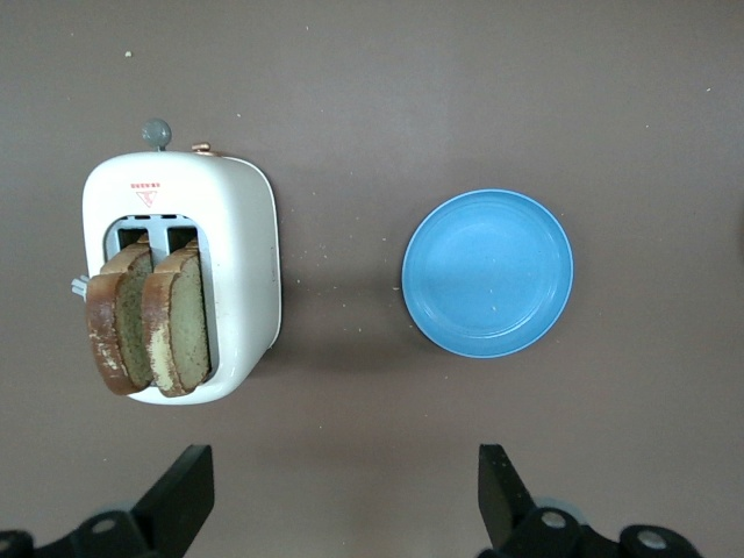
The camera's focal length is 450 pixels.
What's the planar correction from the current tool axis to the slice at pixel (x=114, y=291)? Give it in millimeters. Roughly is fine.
left: 177 / up: 43
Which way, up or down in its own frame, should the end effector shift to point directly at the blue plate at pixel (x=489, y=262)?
up
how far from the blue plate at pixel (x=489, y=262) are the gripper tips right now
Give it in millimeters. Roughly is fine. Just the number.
408
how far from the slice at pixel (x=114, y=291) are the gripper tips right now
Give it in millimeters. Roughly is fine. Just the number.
242
